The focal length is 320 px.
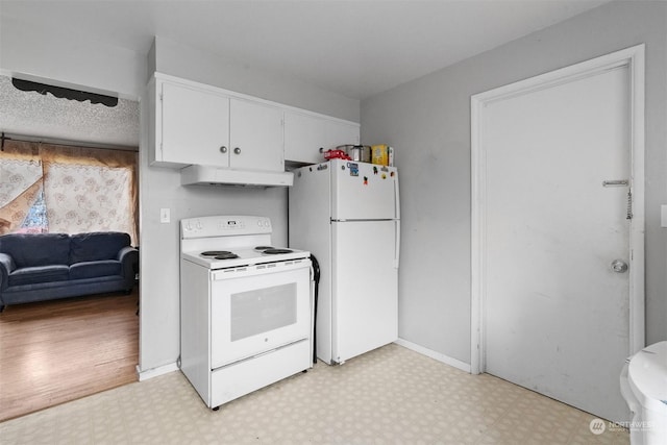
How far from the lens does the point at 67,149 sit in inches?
197

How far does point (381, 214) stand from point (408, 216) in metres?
0.30

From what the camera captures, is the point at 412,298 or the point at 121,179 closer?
the point at 412,298

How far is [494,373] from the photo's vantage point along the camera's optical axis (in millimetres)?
2418

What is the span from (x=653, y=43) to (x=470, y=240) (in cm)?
145

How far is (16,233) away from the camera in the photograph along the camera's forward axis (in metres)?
4.56

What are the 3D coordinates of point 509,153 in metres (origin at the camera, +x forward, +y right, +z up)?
(2.29, 1.24, 0.49)

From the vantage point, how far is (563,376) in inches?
81.0

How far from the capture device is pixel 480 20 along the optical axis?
200 cm

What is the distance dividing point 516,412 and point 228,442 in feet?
5.57

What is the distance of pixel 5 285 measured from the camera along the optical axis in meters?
3.97

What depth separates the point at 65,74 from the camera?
6.92 feet

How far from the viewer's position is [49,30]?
206 centimetres

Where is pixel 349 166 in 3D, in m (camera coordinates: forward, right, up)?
(2.53, 0.13, 0.44)

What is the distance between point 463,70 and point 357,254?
1653 millimetres

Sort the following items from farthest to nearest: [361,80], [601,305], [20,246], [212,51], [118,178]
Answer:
[118,178] → [20,246] → [361,80] → [212,51] → [601,305]

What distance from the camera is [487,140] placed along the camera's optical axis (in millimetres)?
2404

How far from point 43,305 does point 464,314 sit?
5.19 m

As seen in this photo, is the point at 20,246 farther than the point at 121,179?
No

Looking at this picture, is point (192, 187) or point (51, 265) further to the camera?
point (51, 265)

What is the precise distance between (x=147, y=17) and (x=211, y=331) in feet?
6.42

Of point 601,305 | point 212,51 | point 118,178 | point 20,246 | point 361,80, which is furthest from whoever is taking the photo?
point 118,178

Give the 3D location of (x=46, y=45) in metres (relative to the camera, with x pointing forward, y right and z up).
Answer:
(2.05, -1.82, 1.12)
